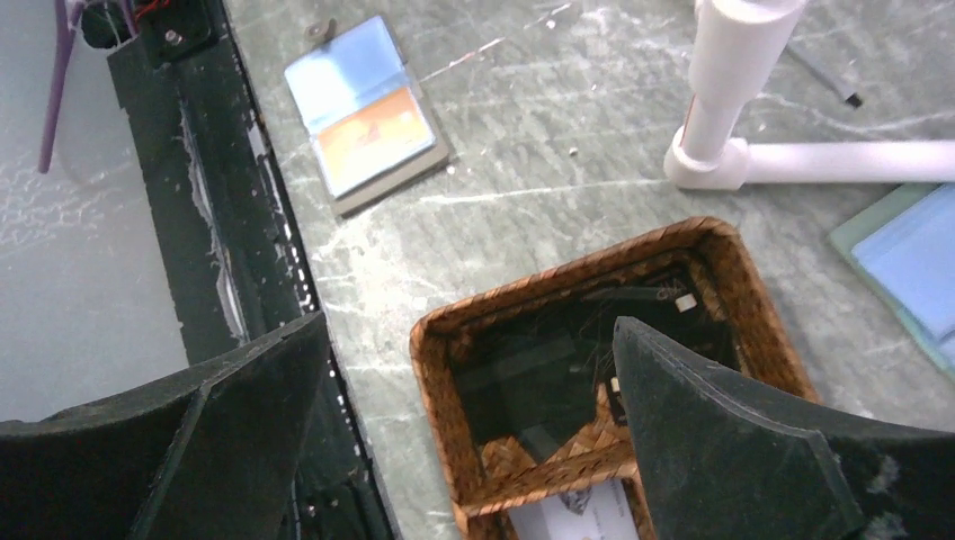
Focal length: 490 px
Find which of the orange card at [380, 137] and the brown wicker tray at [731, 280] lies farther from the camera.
the orange card
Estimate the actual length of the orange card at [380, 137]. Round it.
9 cm
